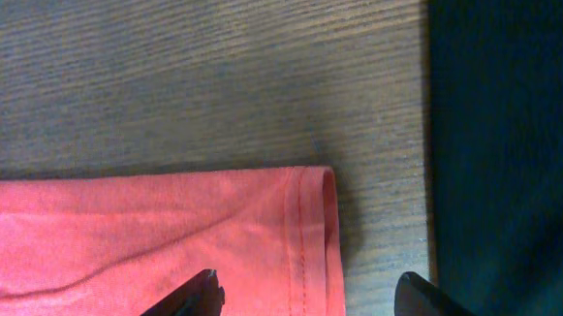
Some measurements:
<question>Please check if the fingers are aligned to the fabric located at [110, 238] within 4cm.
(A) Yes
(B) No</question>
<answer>(B) No</answer>
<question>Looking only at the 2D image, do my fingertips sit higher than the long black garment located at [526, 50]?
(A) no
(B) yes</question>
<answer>(A) no</answer>
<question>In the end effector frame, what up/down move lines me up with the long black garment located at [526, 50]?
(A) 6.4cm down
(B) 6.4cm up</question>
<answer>(B) 6.4cm up</answer>
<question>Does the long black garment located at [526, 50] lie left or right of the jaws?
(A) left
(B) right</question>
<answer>(B) right</answer>
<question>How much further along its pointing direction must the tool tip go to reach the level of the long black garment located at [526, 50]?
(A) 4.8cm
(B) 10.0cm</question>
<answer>(A) 4.8cm</answer>
